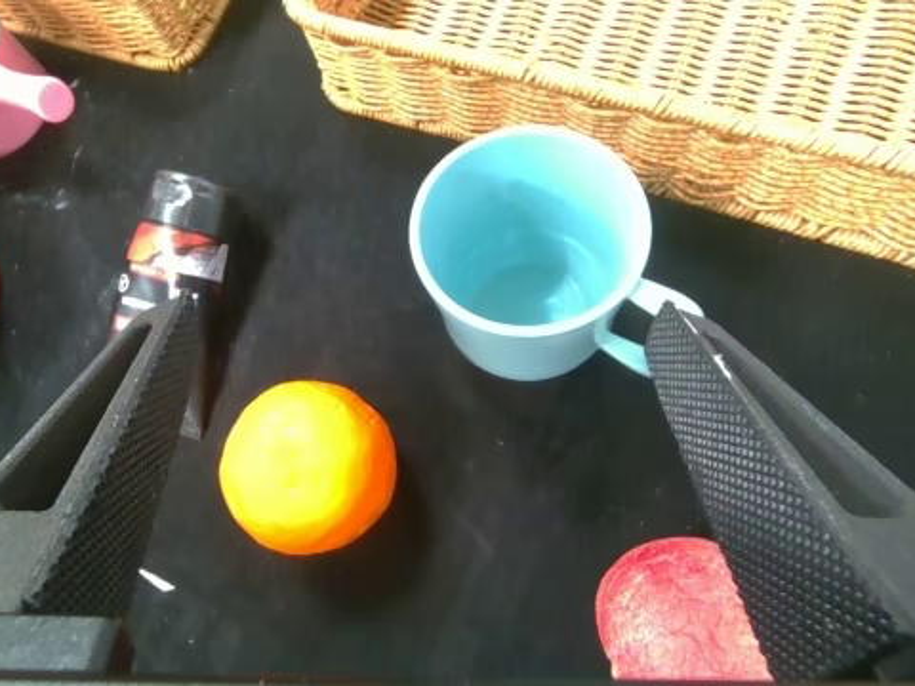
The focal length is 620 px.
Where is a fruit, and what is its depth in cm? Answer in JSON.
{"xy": [307, 460], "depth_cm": 23.4}
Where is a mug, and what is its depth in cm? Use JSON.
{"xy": [530, 220], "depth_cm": 26.8}
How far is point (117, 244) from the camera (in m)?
0.367
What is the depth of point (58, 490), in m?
0.088
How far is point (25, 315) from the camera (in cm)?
36.9
